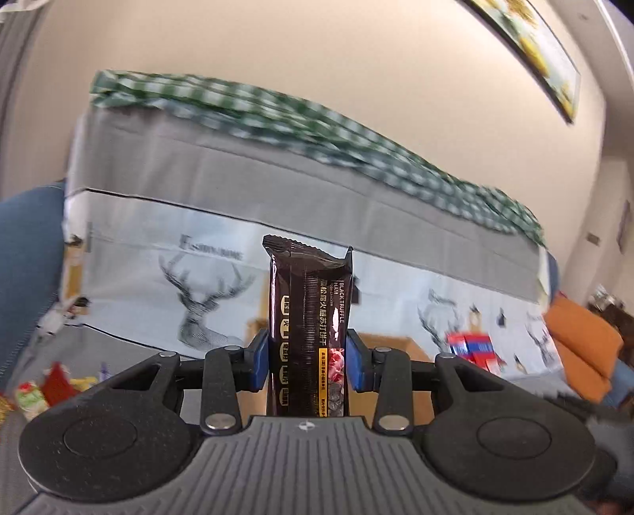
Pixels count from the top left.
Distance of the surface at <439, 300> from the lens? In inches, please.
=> ~30.0 in
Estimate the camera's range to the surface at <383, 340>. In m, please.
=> ~0.465 m
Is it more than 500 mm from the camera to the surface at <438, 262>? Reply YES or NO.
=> YES
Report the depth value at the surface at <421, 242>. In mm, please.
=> ~743 mm
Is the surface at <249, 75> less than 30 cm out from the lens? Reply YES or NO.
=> NO
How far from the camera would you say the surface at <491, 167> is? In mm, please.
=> ~951 mm
